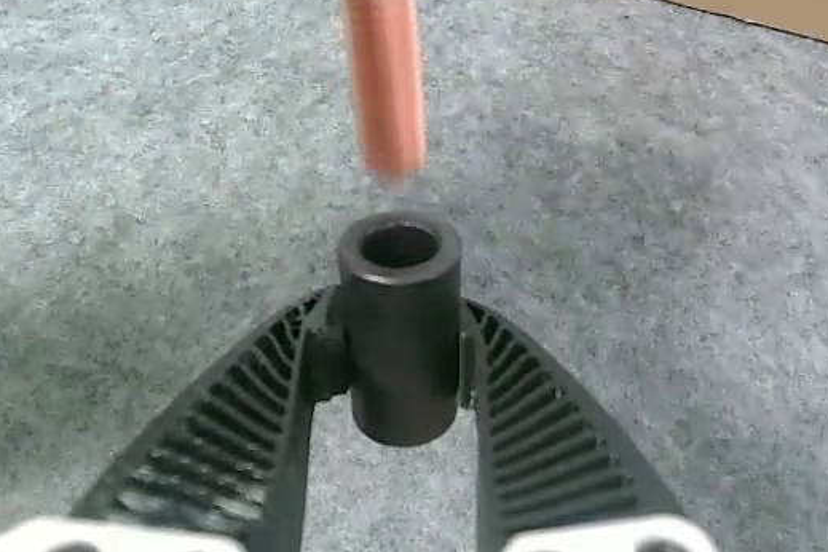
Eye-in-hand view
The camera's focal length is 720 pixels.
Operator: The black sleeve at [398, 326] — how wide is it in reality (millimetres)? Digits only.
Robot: 26
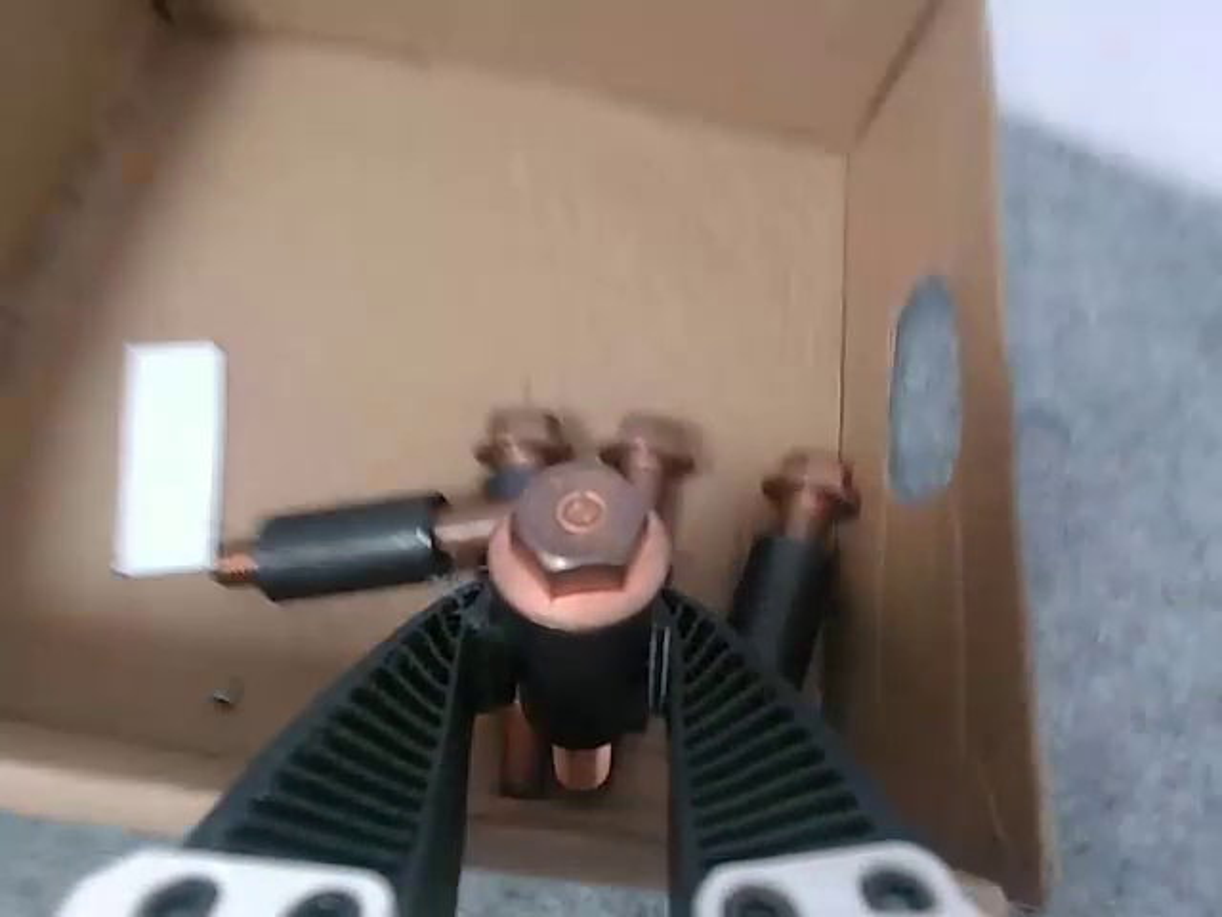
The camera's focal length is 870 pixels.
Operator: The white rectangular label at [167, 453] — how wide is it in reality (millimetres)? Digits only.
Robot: 23
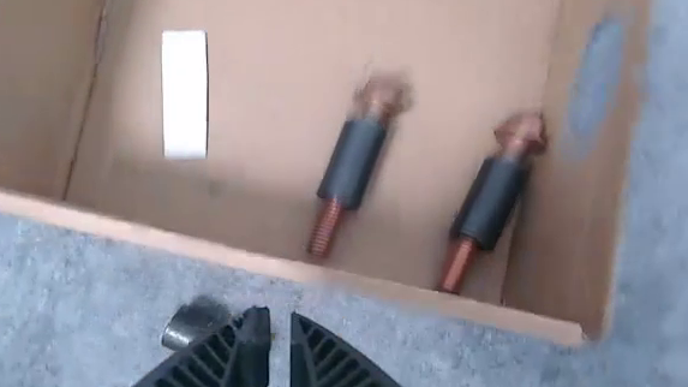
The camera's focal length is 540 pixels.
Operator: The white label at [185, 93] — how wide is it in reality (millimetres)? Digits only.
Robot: 19
